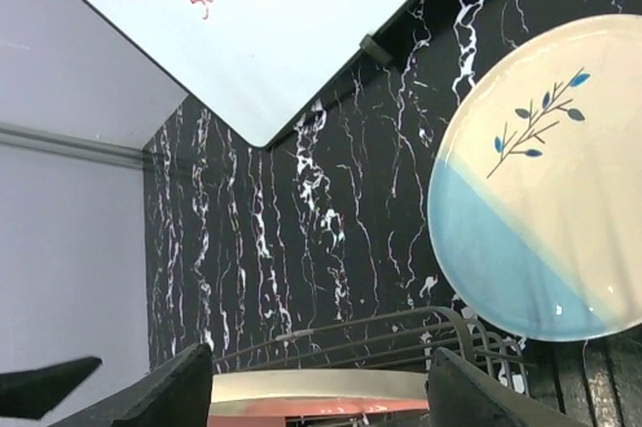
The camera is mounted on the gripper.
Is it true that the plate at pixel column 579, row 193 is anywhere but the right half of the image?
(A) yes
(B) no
B
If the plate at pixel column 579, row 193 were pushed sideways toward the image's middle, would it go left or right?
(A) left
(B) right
A
